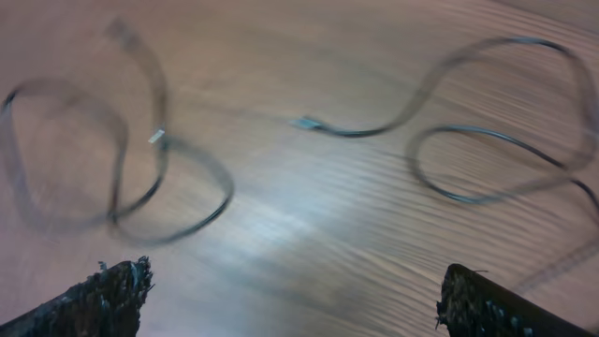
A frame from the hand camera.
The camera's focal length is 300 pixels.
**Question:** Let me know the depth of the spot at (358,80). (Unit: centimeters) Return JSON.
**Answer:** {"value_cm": 38.8}

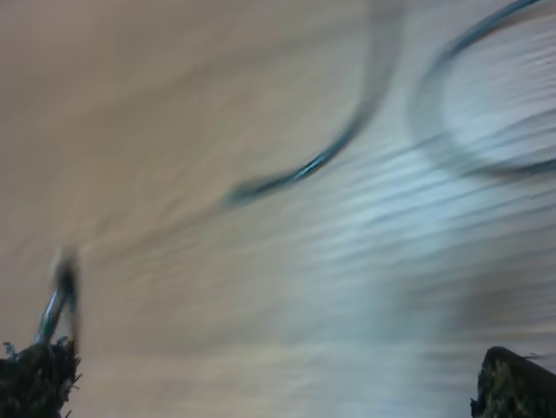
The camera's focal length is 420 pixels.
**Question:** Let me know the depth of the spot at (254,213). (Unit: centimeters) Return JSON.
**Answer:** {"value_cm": 30.3}

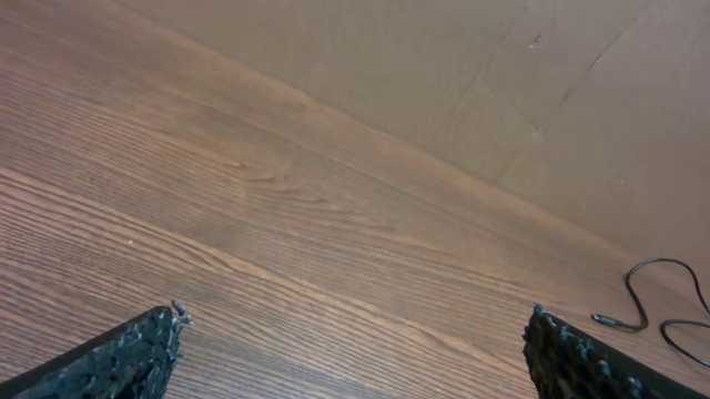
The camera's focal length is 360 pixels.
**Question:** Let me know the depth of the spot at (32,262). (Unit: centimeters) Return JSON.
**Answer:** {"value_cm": 22.4}

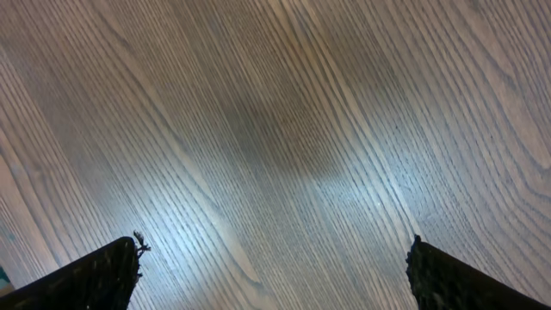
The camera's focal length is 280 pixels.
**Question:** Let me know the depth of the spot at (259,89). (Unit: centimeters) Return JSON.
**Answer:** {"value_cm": 26.1}

